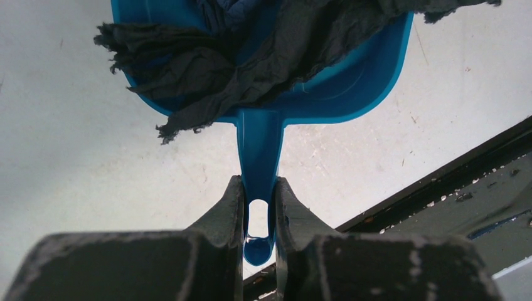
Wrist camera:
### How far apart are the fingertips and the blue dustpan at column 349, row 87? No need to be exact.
~7 centimeters

